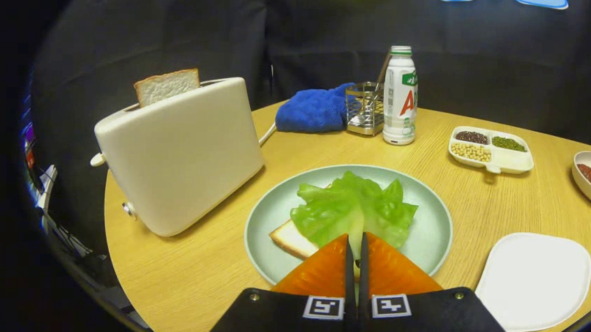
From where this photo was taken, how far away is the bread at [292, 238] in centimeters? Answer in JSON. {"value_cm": 21.7}
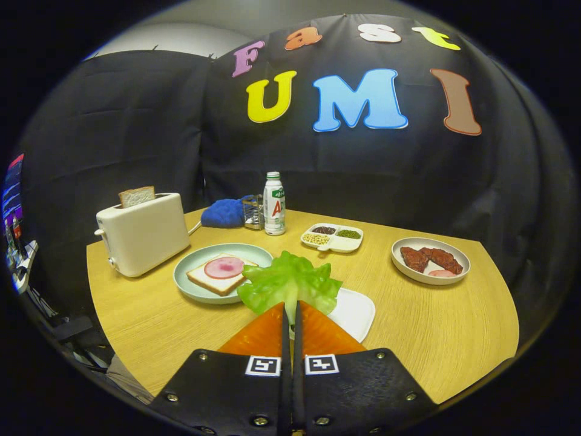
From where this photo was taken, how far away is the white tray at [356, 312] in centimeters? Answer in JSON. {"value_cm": 25.8}
